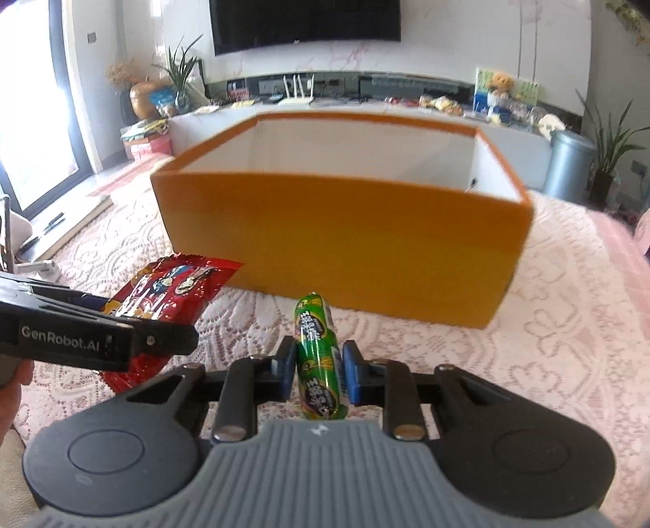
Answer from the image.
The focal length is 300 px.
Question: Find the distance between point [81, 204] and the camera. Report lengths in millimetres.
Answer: 444

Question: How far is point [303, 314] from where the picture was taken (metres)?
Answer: 0.149

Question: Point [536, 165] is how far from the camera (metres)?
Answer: 1.260

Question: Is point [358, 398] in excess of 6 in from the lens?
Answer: no

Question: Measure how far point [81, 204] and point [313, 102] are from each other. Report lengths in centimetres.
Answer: 145.5

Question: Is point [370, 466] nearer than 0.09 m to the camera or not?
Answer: yes

